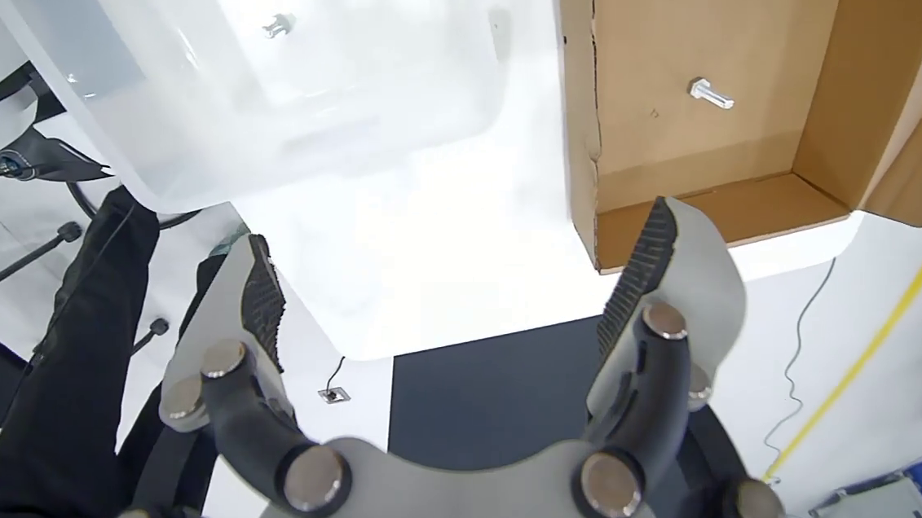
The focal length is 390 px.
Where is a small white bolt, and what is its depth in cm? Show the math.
Pixel: (712, 94)
Opposite edges: (690, 82), (730, 108)
Apparent size = √((730 − 690)² + (108 − 82)²) = 48 px
Physical size ≈ 3.4 cm
Depth = focal length × physical size / apparent size = 390 × 3.4 / 48 = 27.6 cm
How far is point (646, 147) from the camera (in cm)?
31.4
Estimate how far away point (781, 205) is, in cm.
31.2
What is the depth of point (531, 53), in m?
0.27
